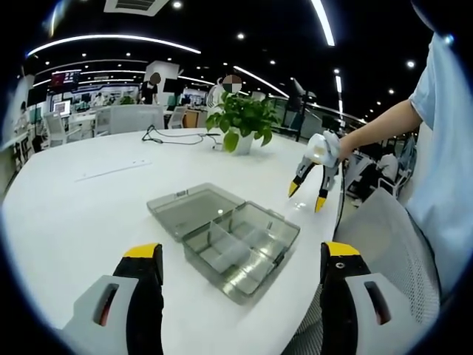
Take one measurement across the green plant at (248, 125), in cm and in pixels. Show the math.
Real size ≈ 29.4 cm
Endpoints: (207, 118), (271, 130)
Apparent size = √((271 − 207)² + (130 − 118)²) = 65 px
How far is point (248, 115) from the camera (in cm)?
64.4
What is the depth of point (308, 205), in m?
0.425
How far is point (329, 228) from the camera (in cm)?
33.4
